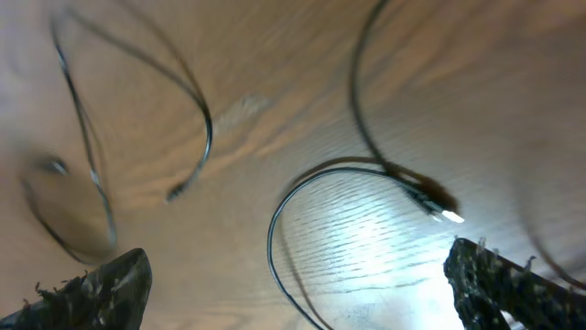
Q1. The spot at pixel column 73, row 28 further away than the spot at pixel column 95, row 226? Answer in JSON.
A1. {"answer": false}

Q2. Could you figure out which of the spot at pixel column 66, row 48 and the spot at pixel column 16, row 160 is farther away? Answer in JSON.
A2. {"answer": "spot at pixel column 16, row 160"}

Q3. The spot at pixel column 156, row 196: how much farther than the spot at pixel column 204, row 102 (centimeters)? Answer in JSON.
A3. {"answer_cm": 7.9}

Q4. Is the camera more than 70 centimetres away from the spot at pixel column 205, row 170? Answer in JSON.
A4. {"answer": false}

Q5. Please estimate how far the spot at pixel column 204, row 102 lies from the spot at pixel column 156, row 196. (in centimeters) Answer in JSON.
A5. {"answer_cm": 16.1}

